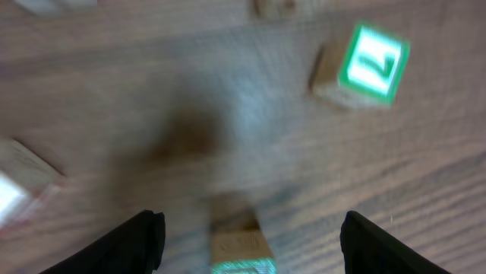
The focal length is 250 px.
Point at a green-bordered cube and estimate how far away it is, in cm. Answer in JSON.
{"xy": [361, 65], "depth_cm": 11.4}
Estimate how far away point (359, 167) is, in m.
0.151
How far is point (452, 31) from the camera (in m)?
0.155
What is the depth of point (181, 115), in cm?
13.4
